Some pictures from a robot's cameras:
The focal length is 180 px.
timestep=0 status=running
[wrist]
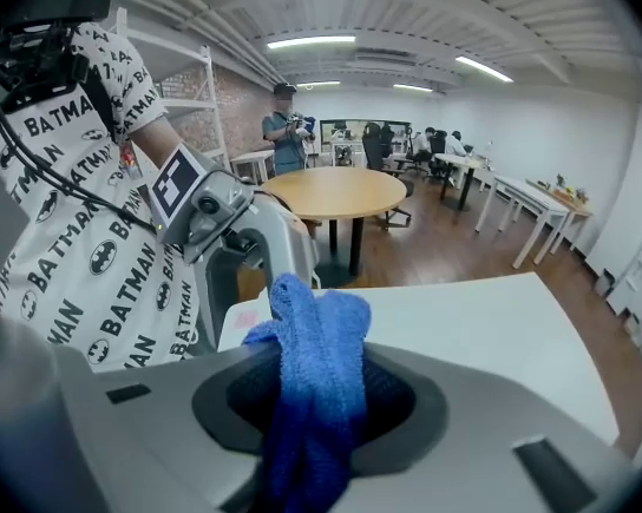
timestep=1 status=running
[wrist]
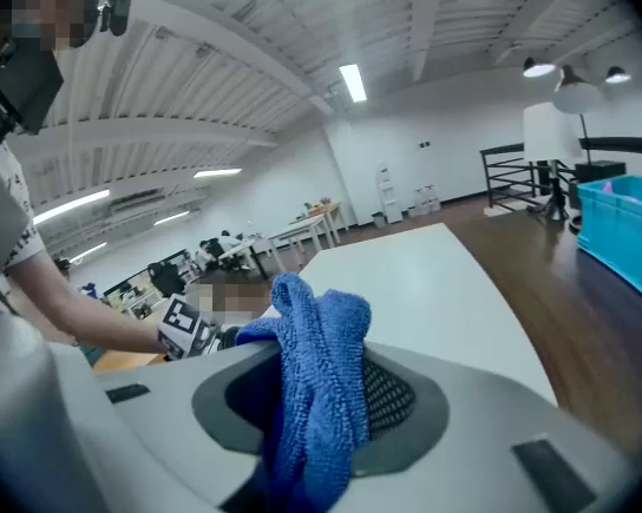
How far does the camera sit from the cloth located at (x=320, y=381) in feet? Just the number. 0.2
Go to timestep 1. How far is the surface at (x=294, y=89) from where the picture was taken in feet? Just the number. 6.6
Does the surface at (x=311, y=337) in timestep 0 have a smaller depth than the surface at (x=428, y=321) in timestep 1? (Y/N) Y
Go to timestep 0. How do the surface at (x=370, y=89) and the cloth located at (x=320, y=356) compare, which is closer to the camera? cloth located at (x=320, y=356)
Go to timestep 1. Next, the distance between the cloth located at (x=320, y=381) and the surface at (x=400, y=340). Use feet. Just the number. 0.9
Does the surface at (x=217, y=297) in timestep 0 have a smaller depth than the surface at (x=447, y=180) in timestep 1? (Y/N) Y
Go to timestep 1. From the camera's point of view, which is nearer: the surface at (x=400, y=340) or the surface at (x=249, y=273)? surface at (x=400, y=340)
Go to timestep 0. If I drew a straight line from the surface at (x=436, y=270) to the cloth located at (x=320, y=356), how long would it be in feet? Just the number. 6.0
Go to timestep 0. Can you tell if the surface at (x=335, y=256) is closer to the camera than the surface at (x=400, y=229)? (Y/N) Y
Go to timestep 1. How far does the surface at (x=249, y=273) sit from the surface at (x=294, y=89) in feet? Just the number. 12.2
